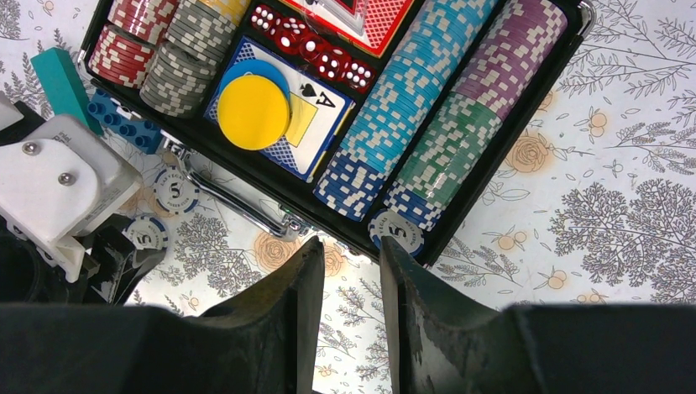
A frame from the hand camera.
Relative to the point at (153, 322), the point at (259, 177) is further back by 215 millimetres.
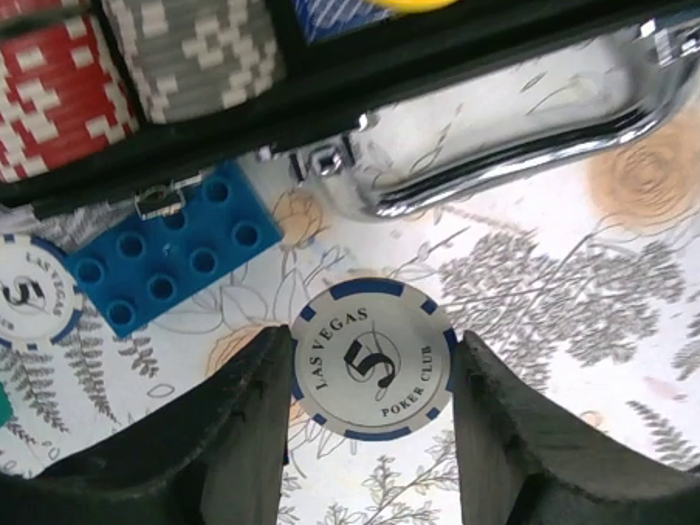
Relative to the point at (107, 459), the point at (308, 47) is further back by 100 millimetres.
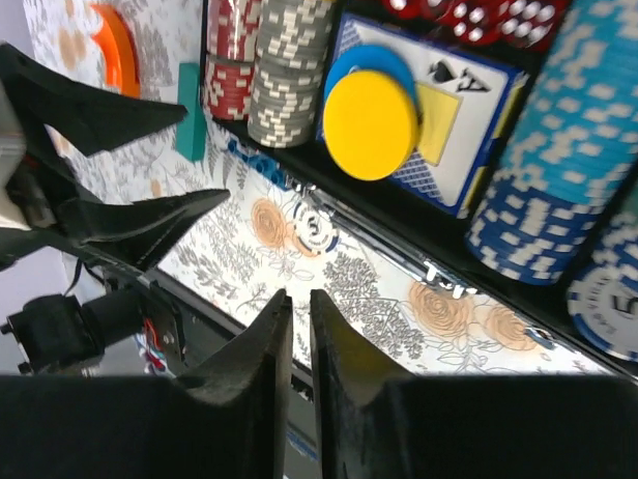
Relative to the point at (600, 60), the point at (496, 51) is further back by 40 millimetres.
